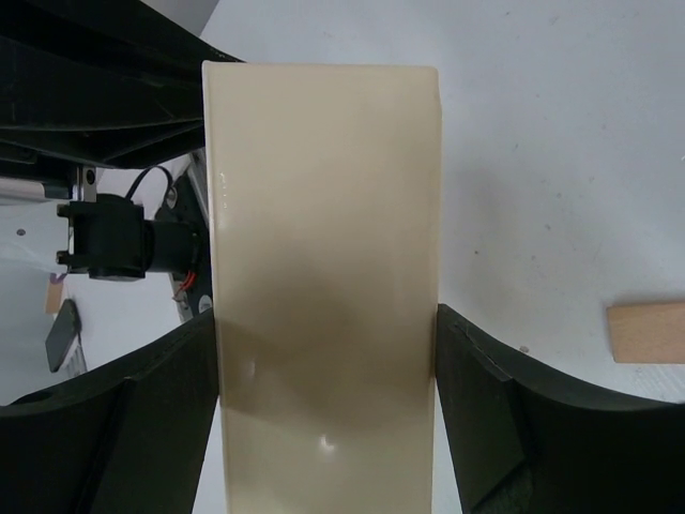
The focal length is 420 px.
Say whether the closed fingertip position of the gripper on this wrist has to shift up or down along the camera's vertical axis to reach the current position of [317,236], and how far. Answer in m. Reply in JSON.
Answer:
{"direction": "up", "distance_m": 0.027}

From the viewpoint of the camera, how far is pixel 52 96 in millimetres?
118

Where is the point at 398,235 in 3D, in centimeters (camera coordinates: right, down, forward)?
(1.7, -0.8, 13.5)

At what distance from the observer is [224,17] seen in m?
0.513

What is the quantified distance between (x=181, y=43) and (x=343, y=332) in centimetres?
11.2

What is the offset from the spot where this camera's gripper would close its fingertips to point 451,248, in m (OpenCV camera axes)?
(0.081, -0.027, 0.151)

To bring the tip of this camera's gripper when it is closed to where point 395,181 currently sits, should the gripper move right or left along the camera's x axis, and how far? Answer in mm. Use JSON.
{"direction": "right", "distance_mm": 21}

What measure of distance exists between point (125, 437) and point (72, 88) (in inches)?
3.99

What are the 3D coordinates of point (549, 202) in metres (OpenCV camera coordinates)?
(0.125, -0.035, 0.257)

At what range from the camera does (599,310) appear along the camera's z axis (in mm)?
237

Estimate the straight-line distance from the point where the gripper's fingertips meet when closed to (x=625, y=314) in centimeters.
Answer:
17.1

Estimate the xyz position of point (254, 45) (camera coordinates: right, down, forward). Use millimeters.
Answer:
(-101, -240, 469)

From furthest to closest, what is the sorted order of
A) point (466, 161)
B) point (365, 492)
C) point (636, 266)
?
point (466, 161)
point (636, 266)
point (365, 492)

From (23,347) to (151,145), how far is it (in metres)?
0.815

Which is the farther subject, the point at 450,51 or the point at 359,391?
the point at 450,51

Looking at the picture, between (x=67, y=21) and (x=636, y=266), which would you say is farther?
(x=636, y=266)

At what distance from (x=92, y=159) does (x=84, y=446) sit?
0.425 ft

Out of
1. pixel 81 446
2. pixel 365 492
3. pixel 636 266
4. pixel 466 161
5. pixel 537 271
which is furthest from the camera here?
pixel 466 161

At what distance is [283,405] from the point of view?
0.455 ft

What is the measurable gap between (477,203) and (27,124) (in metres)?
0.248

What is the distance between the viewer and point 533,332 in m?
0.260

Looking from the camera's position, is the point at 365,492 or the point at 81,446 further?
the point at 365,492

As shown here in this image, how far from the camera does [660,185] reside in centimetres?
22.0

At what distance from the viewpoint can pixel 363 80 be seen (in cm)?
12.6

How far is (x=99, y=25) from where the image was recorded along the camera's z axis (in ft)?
0.410

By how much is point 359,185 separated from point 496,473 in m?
0.085

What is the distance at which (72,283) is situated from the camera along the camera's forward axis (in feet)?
2.739
